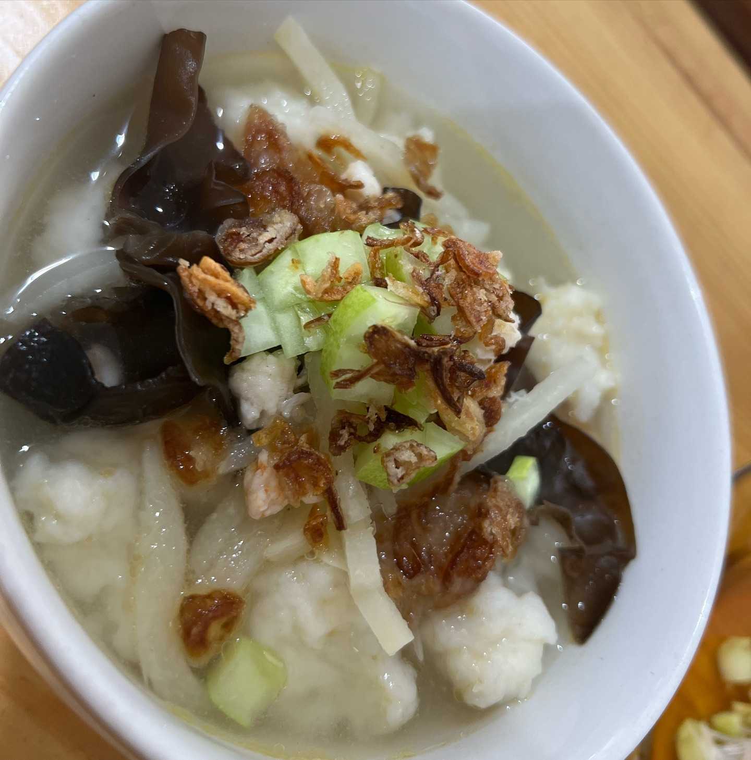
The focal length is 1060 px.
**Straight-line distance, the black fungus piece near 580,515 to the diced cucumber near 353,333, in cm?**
5.7cm

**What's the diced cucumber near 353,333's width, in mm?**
12mm

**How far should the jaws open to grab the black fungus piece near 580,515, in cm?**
1.7cm

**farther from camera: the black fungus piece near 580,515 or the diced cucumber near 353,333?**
the black fungus piece

